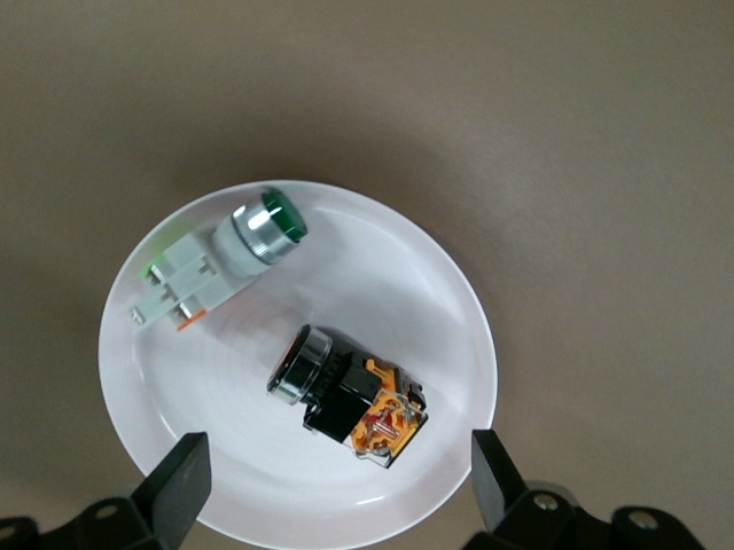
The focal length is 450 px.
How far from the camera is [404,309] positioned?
21.0 centimetres

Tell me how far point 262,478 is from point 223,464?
0.072 ft

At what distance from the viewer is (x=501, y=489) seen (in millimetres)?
114

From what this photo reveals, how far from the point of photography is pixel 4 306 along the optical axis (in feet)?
0.735

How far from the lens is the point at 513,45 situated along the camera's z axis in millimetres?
183

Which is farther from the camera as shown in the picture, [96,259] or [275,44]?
[96,259]

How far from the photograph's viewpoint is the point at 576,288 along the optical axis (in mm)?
204

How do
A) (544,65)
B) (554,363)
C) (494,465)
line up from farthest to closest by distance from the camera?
(554,363) > (544,65) > (494,465)

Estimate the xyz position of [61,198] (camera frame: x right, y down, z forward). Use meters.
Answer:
(-0.147, -0.037, 0.209)

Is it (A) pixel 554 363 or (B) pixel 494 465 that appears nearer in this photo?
(B) pixel 494 465

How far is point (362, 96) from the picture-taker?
0.191 m

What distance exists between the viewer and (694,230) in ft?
0.640

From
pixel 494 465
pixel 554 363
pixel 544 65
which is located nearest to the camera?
pixel 494 465

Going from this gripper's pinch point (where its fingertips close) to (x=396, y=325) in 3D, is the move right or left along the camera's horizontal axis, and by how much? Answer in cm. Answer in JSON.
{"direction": "right", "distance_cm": 2.4}

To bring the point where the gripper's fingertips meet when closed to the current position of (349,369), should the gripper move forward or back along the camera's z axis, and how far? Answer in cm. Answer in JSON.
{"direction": "forward", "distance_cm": 2.9}

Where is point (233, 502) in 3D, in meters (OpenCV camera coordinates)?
(-0.072, 0.119, 0.233)

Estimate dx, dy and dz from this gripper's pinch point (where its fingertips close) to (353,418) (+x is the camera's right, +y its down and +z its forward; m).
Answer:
(0.004, 0.002, 0.029)

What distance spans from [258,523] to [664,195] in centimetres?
25.2

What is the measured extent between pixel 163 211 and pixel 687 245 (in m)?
0.240

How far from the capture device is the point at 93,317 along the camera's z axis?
0.733ft

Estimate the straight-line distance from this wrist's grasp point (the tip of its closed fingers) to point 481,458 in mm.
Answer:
54

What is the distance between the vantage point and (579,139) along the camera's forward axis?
189 mm

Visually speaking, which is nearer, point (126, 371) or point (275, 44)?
point (275, 44)

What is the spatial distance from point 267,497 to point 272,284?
0.118 metres

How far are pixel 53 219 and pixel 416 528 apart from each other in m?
0.244

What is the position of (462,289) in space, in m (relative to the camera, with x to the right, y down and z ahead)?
(0.040, 0.005, 0.193)

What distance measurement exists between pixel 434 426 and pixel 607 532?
125 mm
